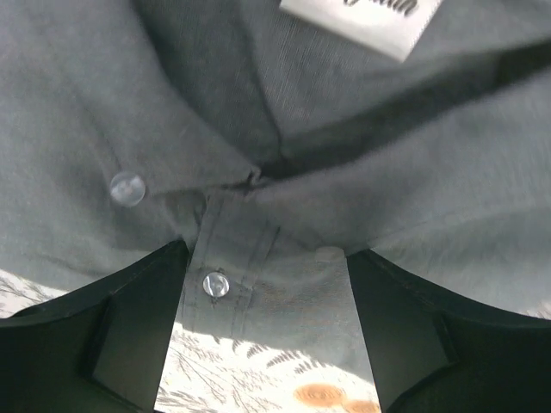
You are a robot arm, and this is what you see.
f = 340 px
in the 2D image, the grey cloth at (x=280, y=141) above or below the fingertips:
Above.
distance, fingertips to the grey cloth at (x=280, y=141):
4.8 cm.
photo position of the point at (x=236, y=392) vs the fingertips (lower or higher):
Lower.
